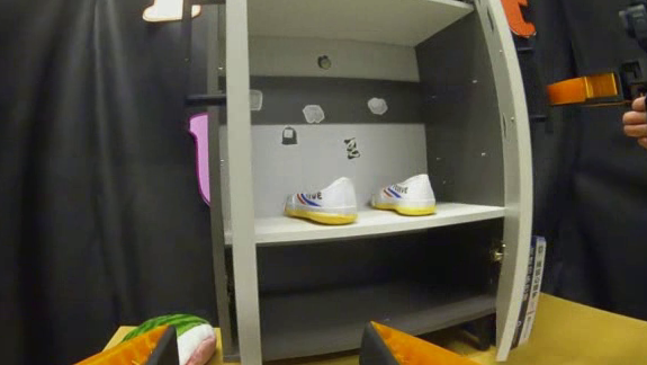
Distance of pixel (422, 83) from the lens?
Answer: 0.823 m
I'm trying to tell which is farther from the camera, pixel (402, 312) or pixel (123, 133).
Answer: Pixel (123, 133)
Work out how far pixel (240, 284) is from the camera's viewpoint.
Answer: 0.220 m
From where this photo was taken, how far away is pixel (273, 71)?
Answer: 0.713 m
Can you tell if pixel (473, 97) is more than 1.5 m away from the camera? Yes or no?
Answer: No
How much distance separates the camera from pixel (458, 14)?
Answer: 0.618 m
